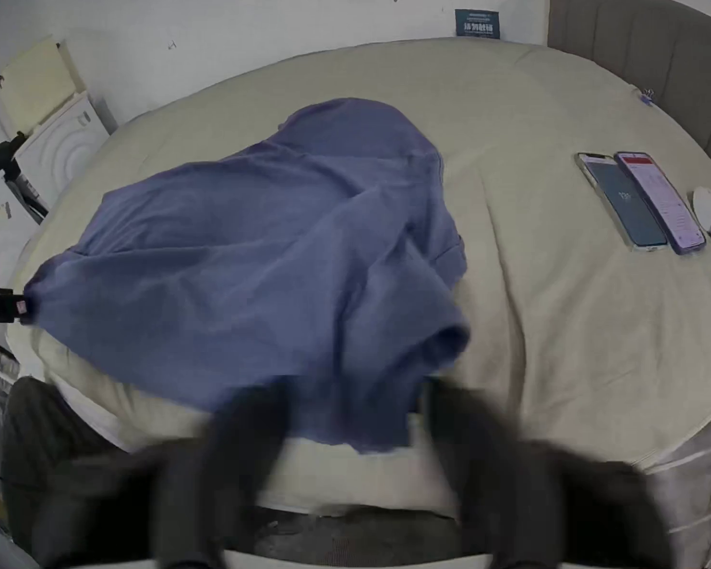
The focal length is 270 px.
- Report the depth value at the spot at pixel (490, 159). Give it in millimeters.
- 250 mm
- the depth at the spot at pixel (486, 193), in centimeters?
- 22.8 cm
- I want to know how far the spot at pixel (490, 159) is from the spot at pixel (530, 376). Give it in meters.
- 0.223 m
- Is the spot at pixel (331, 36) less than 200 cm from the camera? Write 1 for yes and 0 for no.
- 1
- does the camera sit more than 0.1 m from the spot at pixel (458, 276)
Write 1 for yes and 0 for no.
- 1
